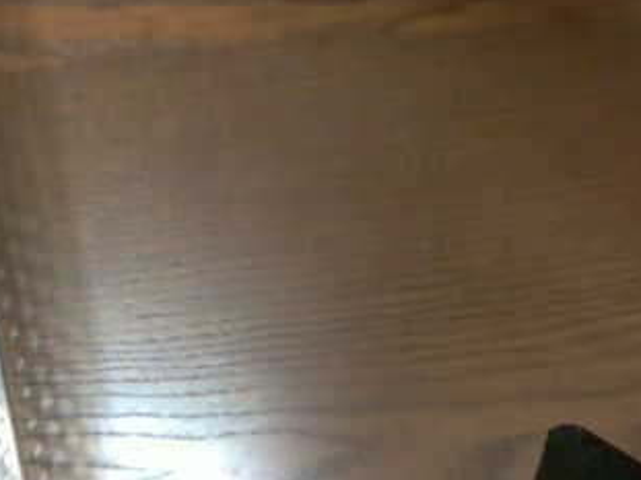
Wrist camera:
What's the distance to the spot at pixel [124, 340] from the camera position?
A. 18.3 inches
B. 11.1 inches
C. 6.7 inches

B

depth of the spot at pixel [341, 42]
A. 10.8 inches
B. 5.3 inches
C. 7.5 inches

A

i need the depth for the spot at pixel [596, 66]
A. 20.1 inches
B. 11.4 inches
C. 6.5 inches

B

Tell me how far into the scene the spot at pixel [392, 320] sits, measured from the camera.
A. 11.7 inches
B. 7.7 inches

A

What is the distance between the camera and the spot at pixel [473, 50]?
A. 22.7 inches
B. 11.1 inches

B

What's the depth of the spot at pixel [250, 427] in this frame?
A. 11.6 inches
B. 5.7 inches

A

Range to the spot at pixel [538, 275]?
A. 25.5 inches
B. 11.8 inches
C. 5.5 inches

B

